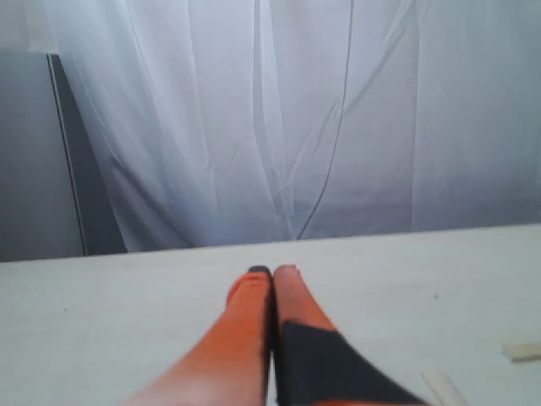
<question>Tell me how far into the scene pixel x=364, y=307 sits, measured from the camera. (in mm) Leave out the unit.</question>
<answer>527</answer>
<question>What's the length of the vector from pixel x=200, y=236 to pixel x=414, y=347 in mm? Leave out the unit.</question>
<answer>537</answer>
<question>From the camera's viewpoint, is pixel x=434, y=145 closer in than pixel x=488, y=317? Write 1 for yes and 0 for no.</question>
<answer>0</answer>
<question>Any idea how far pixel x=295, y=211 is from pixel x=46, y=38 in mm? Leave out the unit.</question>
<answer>585</answer>
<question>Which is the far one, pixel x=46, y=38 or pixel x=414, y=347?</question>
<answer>pixel x=46, y=38</answer>
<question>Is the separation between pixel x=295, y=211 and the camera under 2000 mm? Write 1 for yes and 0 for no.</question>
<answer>1</answer>
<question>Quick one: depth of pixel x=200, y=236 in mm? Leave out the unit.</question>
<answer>890</answer>
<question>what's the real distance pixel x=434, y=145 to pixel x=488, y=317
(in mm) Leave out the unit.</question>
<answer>403</answer>
